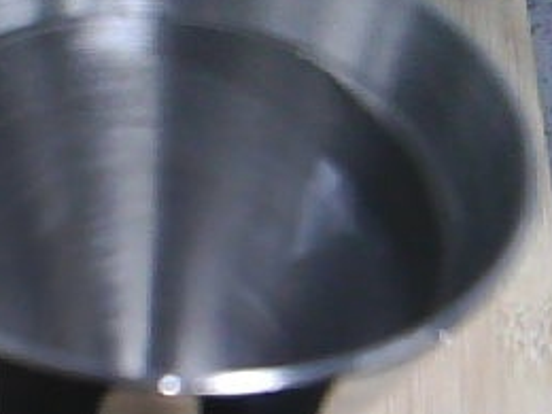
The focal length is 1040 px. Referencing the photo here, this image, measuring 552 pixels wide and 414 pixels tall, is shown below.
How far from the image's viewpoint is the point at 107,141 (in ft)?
0.377

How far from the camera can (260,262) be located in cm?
11.8

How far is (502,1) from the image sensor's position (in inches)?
12.98

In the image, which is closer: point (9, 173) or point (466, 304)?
point (466, 304)

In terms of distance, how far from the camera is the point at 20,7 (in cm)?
10.7

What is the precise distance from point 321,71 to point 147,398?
0.182ft

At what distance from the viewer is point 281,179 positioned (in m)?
0.116

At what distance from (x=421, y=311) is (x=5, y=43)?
0.050 metres

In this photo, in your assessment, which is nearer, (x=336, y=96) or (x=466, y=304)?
(x=466, y=304)

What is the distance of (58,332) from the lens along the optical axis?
0.386 feet

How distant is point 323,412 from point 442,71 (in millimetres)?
43

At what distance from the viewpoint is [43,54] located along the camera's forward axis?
0.361ft

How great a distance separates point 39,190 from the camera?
0.114m

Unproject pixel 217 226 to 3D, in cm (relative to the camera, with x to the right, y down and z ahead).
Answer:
(-0.7, 0.2, 11.8)

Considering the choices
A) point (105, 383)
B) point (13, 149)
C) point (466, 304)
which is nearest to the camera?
point (105, 383)

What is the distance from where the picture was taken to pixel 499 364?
0.231m

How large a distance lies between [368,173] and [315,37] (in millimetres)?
15

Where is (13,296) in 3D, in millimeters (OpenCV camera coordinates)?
(-29, 10, 114)

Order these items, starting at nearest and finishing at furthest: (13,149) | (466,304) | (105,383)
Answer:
(105,383), (466,304), (13,149)

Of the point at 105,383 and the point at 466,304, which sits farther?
the point at 466,304

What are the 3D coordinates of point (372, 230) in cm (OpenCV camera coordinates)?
(1.0, 0.2, 11.2)

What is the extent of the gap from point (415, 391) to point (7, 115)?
0.135m
